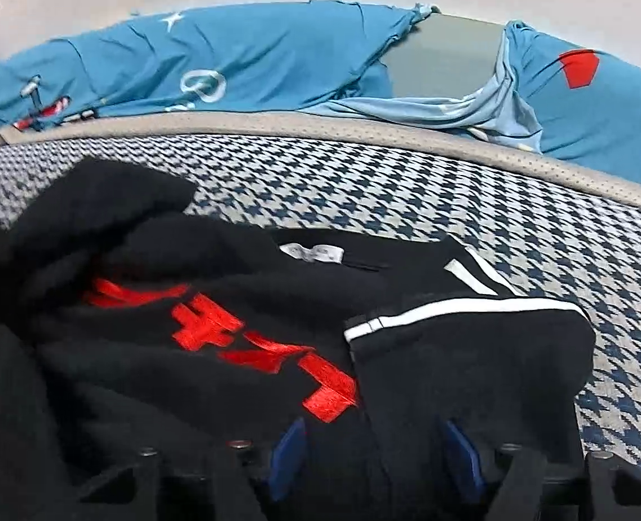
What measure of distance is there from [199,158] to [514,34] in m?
0.394

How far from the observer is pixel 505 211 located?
343 mm

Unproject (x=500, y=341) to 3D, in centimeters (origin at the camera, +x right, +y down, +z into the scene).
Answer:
(7.6, 3.3, 16.5)

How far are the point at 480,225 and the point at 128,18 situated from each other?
71.4 centimetres

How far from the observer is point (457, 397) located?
5.97 inches

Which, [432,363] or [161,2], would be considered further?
[161,2]

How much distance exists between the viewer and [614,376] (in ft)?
0.628

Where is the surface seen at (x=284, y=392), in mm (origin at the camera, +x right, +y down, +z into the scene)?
(-17, 57, 178)

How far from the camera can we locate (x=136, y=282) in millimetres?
242

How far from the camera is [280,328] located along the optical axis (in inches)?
8.65

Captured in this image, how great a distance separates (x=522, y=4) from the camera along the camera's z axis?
0.449 metres

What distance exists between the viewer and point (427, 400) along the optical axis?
15.4 cm

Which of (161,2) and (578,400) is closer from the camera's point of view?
(578,400)

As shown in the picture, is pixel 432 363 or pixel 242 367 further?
pixel 242 367

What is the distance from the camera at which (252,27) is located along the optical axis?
504 millimetres

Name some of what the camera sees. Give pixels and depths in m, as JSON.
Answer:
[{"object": "black garment", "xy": [269, 342], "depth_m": 0.212}, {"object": "blue bedding", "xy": [257, 65], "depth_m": 0.515}]

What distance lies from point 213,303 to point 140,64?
1.668ft

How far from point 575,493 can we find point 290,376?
0.140 metres
